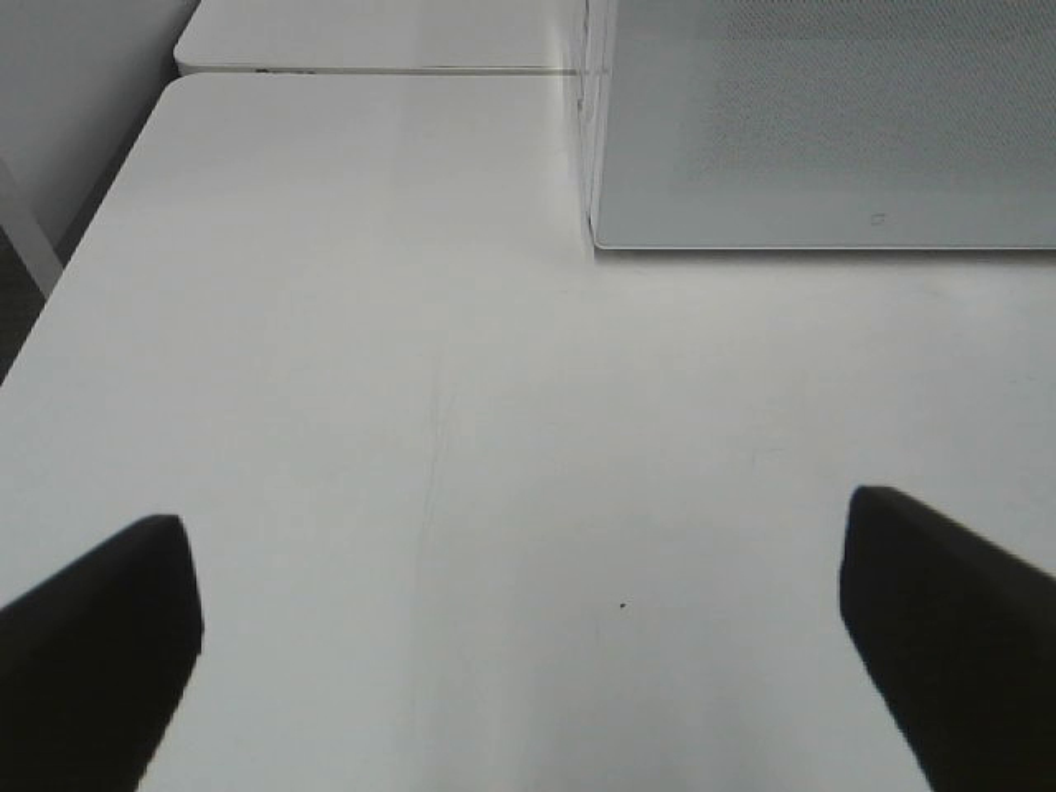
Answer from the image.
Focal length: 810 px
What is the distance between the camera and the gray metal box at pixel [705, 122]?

The depth is 45 centimetres.

